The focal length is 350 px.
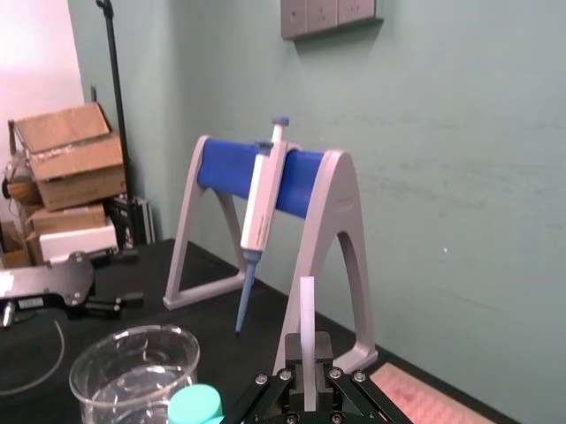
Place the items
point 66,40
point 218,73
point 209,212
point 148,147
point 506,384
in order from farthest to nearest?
point 66,40 → point 148,147 → point 209,212 → point 218,73 → point 506,384

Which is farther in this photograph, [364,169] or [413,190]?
[364,169]

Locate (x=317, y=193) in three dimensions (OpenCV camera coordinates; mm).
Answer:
(30, -22, 331)

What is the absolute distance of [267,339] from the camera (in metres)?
0.49

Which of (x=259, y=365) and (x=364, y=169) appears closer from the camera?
(x=259, y=365)

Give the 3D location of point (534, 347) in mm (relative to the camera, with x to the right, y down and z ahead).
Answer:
(418, 220, 581)

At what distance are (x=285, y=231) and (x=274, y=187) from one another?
62.1 centimetres

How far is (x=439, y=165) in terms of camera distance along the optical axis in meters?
0.64

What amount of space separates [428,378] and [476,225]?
0.32 meters

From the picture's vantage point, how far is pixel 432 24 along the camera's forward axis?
60.5 centimetres

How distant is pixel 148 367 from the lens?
314 mm

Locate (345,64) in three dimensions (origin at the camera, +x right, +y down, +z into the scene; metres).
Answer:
(0.127, -0.331, 0.751)

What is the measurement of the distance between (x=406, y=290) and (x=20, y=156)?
1857mm

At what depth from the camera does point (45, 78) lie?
214.5cm

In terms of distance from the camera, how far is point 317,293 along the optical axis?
93.4 cm

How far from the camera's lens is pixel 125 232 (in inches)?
66.48

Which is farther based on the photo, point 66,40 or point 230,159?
point 66,40

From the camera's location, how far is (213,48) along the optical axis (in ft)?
3.60

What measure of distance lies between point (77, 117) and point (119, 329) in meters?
1.45

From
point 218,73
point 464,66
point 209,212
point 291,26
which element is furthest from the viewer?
point 209,212

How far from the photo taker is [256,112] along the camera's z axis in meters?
1.00

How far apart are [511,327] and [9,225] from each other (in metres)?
2.63

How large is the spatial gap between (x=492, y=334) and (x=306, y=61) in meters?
0.70
